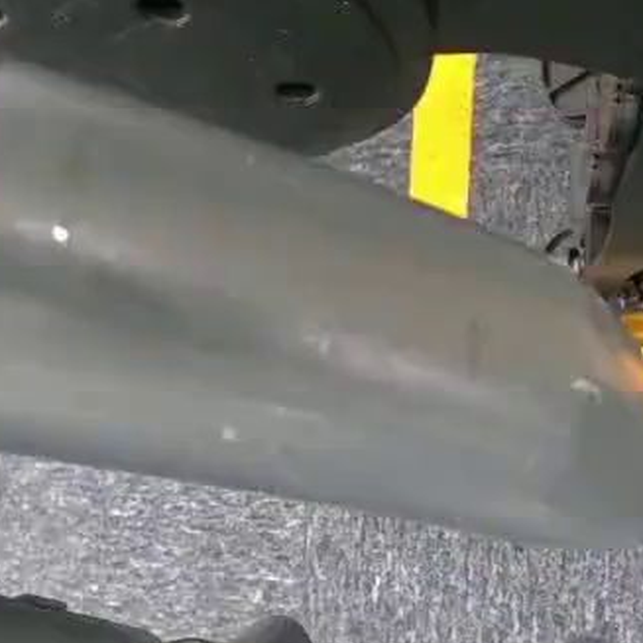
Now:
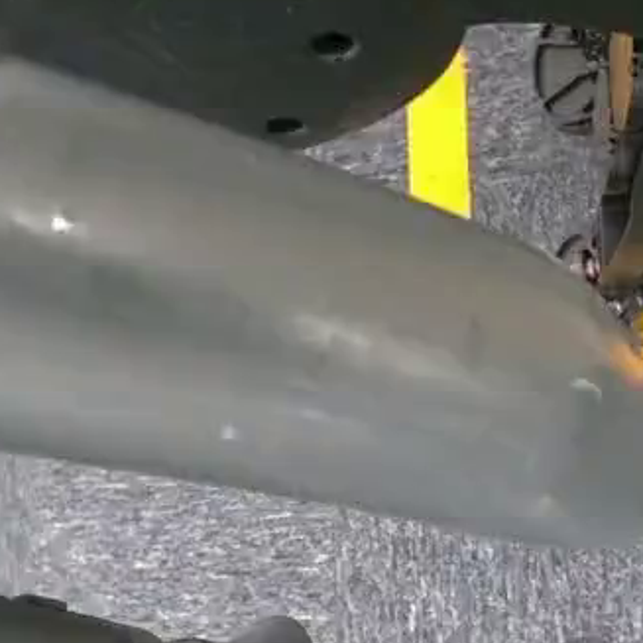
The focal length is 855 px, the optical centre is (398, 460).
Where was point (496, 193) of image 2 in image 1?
[495, 179]
